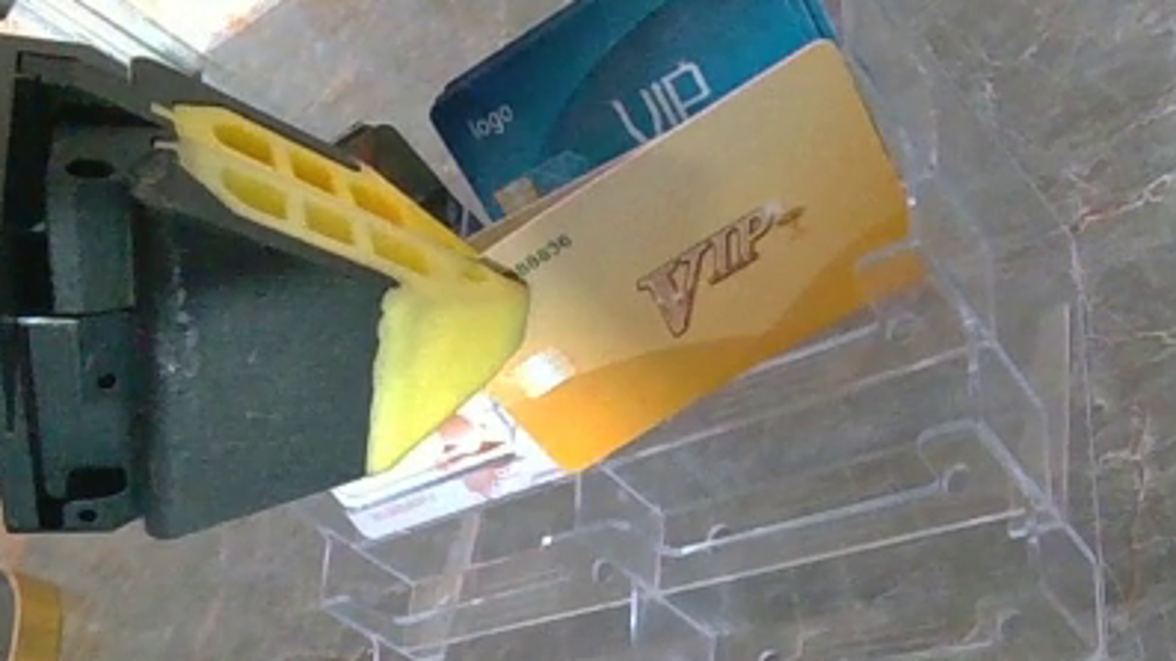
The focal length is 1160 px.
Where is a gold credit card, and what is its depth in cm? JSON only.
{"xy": [742, 232], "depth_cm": 21.3}
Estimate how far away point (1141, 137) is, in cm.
26.7
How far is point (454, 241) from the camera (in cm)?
20.3
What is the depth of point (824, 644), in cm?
27.1
